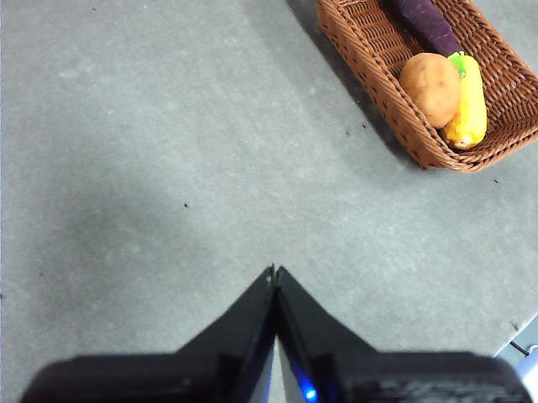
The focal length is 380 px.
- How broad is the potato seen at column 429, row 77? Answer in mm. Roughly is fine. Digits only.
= 54
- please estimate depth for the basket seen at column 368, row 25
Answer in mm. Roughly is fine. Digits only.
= 449
